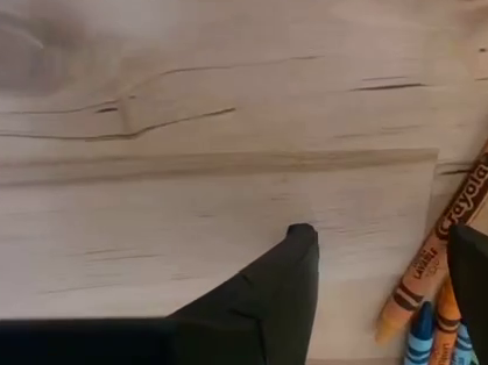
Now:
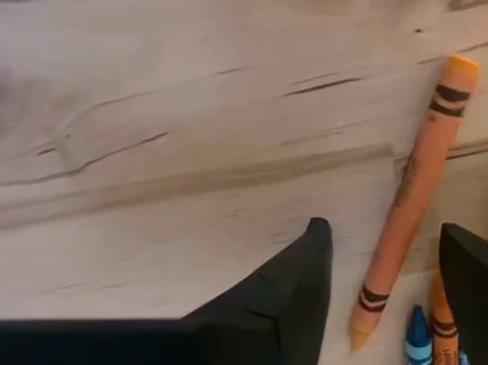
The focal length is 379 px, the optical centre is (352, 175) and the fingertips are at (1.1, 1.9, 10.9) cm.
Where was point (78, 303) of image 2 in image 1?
[107, 266]
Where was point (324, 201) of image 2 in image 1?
[368, 195]
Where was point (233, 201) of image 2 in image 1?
[282, 185]
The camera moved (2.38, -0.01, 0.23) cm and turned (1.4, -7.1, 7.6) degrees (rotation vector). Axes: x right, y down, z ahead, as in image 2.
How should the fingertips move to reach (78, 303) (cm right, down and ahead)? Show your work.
In image 1: (107, 266)
Lens distortion: small
With the camera's turn undone = (107, 266) rotated by (-1.4, 7.1, -7.6) degrees = (181, 296)
Shift in x = 181 - 78 = 103 px
Pixels from centre = 181 - 352 = -171 px
Depth = (focal length · move right - pixels from centre · move ahead) / shift = (379 · 2.38 - (-171) · 0.23) / 103 = (902.02 - (-39.33)) / 103 = 941.35 / 103 = 9.1 cm
Right of the camera = (x - centre x) · depth / focal length = (78 - 352) · 9.1 / 379 = -6.6 cm
Down from the camera = (y - centre y) · depth / focal length = (303 - 175) · 9.1 / 379 = 3.1 cm
Offset = (right, down, depth) - fingertips = (-6.6, 3.1, 9.1) - (1.1, 1.9, 10.9) = (-7.7, 1.2, -1.8) cm
Between the fingers? no
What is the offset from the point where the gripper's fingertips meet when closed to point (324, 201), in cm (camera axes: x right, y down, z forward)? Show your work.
In image 1: (368, 195)
Lens distortion: small
With the camera's turn undone = (368, 195) rotated by (-1.4, 7.1, -7.6) degrees = (419, 199)
Shift in x = 419 - 324 = 95 px
Pixels from centre = 419 - 352 = 67 px
Depth = (focal length · move right - pixels from centre · move ahead) / shift = (379 · 2.38 - 67 · 0.23) / 95 = (902.02 - 15.41) / 95 = 886.61 / 95 = 9.3 cm
Right of the camera = (x - centre x) · depth / focal length = (324 - 352) · 9.3 / 379 = -0.7 cm
Down from the camera = (y - centre y) · depth / focal length = (201 - 175) · 9.3 / 379 = 0.6 cm
Offset = (right, down, depth) - fingertips = (-0.7, 0.6, 9.3) - (1.1, 1.9, 10.9) = (-1.8, -1.3, -1.6) cm
Between the fingers? maybe
